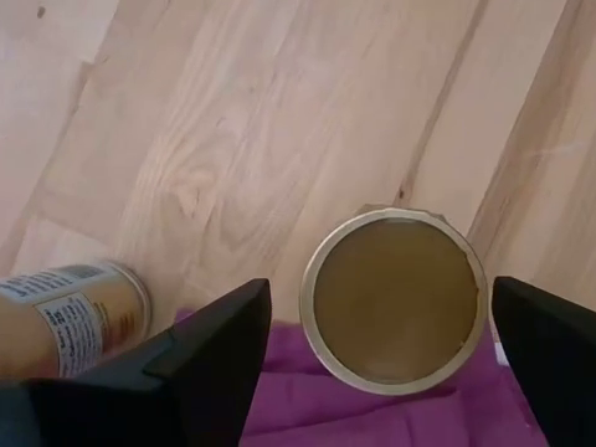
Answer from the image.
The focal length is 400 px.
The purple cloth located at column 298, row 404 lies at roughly 21.0 centimetres from the camera.
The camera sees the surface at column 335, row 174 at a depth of 23.0 centimetres.
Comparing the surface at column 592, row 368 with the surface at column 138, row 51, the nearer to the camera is the surface at column 592, row 368.
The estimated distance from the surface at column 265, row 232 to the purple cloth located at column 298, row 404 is 9.4 centimetres.
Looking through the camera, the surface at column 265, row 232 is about 23.5 centimetres away.
